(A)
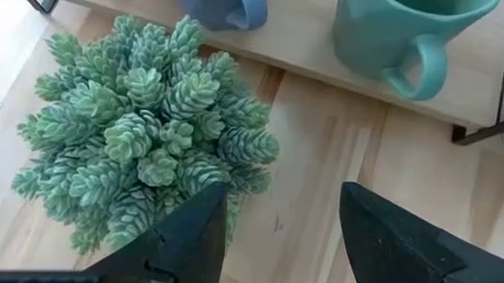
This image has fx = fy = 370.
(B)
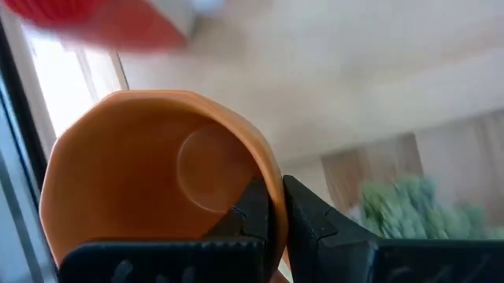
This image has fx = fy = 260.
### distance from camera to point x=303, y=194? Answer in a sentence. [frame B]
The scene depth at point x=303, y=194 is 8.6 cm.

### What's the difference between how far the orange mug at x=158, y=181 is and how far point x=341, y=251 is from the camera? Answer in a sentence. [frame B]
The depth of the orange mug at x=158, y=181 minus the depth of point x=341, y=251 comes out to 9.1 cm.

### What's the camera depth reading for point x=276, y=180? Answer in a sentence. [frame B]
Looking through the camera, point x=276, y=180 is about 8.5 cm away.

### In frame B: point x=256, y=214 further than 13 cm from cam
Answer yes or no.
No.

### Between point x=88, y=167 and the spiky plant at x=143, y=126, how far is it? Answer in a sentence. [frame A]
Measured in 3D, the distance from the spiky plant at x=143, y=126 to point x=88, y=167 is 3.1 cm.

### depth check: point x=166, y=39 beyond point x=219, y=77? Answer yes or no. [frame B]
No.

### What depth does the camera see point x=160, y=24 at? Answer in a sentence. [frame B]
Measured from the camera, point x=160, y=24 is 15.7 cm away.

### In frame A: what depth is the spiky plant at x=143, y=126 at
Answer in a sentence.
From the lens, the spiky plant at x=143, y=126 is about 17.4 cm away.

